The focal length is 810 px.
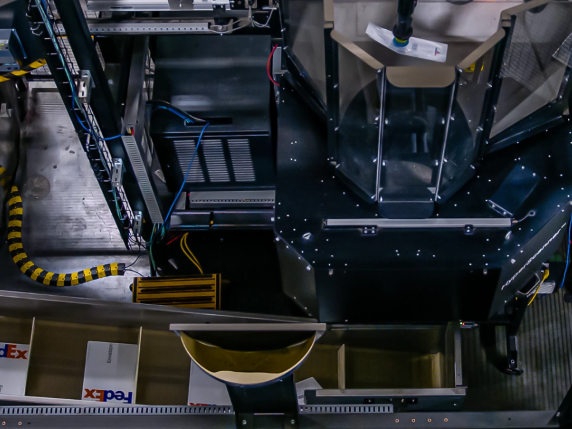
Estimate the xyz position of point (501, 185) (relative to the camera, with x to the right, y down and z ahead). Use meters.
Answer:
(0.88, -0.12, 3.28)

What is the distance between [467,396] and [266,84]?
1.90m

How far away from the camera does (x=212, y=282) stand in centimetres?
427

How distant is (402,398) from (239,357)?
75 cm

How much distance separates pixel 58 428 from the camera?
346 centimetres

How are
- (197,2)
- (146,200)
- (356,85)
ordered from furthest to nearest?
(146,200), (197,2), (356,85)

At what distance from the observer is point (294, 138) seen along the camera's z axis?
3466mm

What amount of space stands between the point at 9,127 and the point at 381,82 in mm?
2877

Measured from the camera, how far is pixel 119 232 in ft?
15.4

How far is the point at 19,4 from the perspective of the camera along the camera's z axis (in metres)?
3.38

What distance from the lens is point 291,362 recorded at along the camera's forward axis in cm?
337

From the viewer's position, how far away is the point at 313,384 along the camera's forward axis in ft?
12.9

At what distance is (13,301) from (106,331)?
0.47 m

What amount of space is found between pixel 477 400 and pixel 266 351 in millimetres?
1342

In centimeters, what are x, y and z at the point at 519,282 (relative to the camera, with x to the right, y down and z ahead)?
(103, 30, 354)

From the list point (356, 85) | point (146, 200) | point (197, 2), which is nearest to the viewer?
point (356, 85)

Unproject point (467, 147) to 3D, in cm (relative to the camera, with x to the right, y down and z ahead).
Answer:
(73, -27, 324)

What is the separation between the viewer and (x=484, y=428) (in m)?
3.34

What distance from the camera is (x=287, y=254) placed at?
3315mm

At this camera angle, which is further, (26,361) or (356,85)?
(26,361)

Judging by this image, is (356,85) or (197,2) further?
(197,2)

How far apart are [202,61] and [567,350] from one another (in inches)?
94.8
